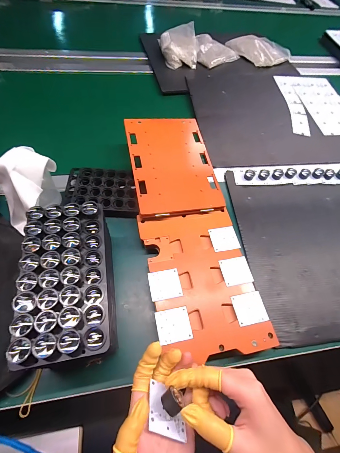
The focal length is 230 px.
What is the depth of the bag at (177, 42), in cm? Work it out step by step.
Edges: (192, 21), (192, 69)
True size ~ 15.5 cm
Size in the image = 69 - 21 = 48 px
Depth = focal length * true size / size in the image = 230 * 15.5 / 48 = 74.3 cm
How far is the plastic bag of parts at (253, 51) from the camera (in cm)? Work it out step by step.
Edges: (225, 43), (290, 57)
True size ~ 23.3 cm
Size in the image = sqrt((290 - 225)**2 + (57 - 43)**2) = 66 px
Depth = focal length * true size / size in the image = 230 * 23.3 / 66 = 81.2 cm
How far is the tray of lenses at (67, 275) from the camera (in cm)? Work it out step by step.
Edges: (60, 206), (60, 363)
True size ~ 19.1 cm
Size in the image = 363 - 206 = 157 px
Depth = focal length * true size / size in the image = 230 * 19.1 / 157 = 28.0 cm
